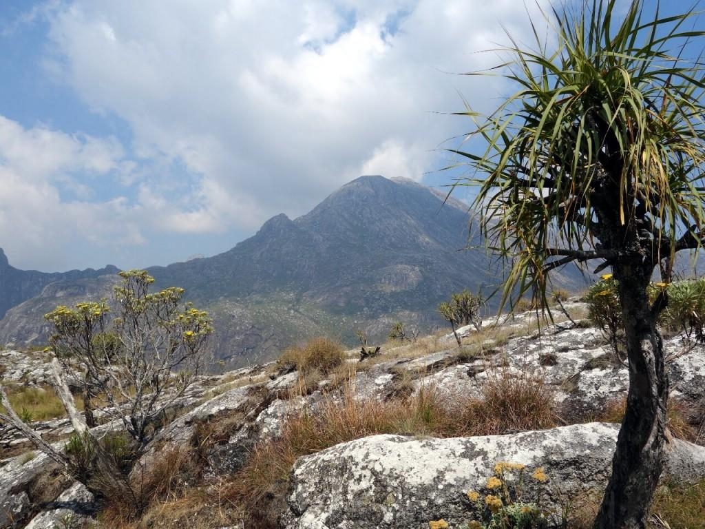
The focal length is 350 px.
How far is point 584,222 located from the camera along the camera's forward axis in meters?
2.68

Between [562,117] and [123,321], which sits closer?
[562,117]

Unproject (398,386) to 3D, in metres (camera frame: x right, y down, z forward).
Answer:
(0.91, 2.42, 6.85)

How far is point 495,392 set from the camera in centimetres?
491

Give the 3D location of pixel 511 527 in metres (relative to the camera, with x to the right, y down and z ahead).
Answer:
(1.35, 2.24, 2.94)

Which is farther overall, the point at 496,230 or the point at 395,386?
the point at 395,386

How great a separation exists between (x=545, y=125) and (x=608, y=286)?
265 centimetres

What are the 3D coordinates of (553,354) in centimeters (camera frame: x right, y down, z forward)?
(388, 173, 665)

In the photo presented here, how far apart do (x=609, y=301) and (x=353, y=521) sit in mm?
3913

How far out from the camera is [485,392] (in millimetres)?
5027

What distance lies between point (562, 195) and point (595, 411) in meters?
3.88

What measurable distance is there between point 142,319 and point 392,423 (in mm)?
6908

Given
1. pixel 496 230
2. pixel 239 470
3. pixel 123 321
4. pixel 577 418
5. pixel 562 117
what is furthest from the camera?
pixel 123 321

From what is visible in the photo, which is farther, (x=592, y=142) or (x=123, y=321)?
(x=123, y=321)

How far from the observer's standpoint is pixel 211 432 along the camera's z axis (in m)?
6.94

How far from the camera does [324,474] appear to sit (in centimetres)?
386

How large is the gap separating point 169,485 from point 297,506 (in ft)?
10.8

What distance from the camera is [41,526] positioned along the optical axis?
5793 millimetres

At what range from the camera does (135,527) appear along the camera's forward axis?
502 centimetres

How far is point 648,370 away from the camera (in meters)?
2.58

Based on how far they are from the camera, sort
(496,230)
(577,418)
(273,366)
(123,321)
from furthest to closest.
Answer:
(273,366) > (123,321) > (577,418) > (496,230)

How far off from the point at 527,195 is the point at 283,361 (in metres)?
10.8

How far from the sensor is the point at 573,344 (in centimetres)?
694
